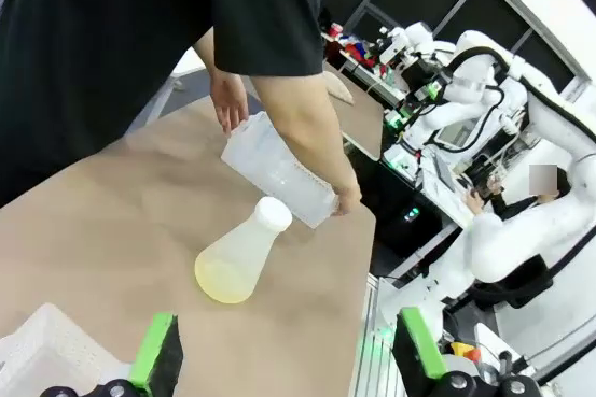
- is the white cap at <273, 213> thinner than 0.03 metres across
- no
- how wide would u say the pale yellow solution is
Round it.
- 0.09 metres
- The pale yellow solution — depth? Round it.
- 0.57 metres
